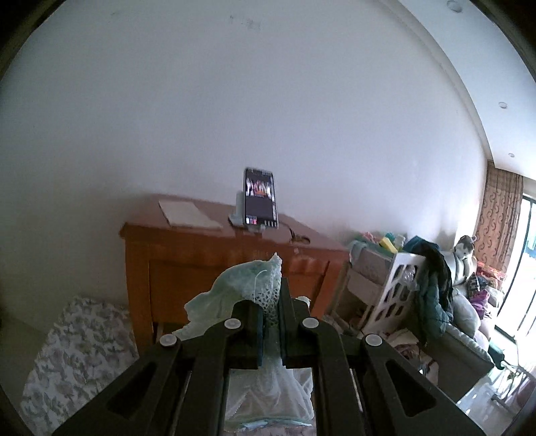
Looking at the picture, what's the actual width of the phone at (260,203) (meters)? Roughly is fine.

0.07 meters.

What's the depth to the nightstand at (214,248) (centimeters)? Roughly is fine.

36 centimeters.

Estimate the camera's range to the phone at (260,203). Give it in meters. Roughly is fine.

0.45 meters.

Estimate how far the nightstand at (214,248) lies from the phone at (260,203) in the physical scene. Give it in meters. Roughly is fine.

0.15 meters.

